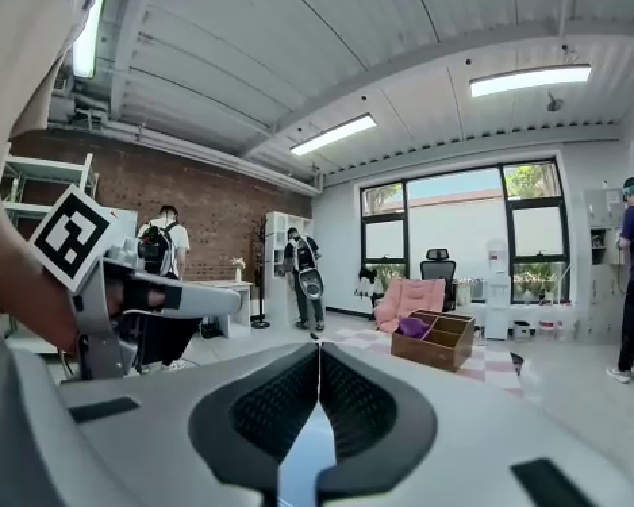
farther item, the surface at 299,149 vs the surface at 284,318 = surface at 284,318
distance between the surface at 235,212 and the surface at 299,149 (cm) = 152
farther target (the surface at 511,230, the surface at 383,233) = surface at 383,233
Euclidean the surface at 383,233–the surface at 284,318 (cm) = 240
